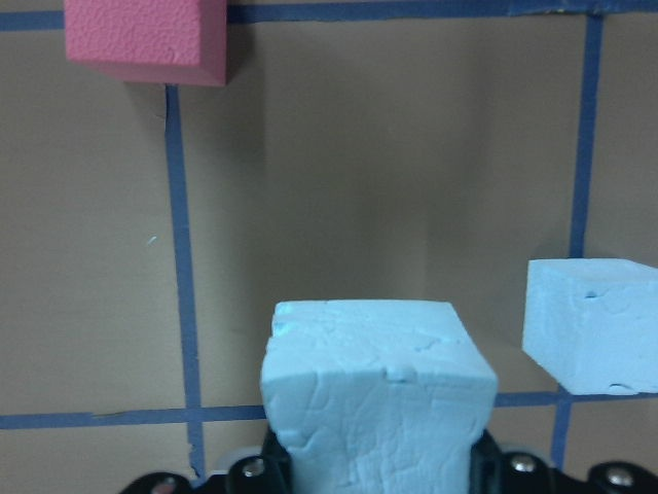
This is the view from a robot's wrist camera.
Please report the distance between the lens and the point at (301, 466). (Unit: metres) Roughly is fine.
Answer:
Approximately 0.12 metres
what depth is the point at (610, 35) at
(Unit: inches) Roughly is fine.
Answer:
Approximately 11 inches
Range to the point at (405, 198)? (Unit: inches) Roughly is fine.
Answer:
Approximately 11 inches
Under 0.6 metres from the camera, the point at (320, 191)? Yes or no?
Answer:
Yes
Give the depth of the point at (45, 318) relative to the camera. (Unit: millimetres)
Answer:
Approximately 295 millimetres
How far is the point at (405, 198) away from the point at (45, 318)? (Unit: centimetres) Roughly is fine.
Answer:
Approximately 23 centimetres
